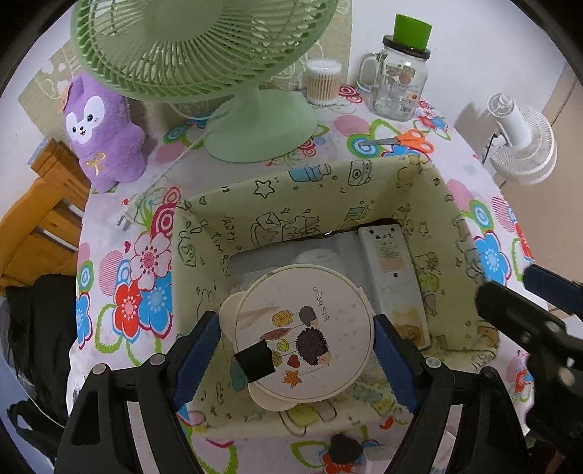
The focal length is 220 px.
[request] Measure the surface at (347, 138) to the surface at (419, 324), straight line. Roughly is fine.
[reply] That's roughly 26 cm.
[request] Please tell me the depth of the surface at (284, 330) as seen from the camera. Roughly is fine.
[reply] That's 11 cm.
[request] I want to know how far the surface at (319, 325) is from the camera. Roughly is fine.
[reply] Its depth is about 11 cm.
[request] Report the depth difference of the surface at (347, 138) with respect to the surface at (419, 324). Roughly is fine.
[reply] 12 cm more distance.
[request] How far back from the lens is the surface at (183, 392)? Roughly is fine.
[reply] Roughly 6 cm.
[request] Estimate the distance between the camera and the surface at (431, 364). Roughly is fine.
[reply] 7 cm or so.
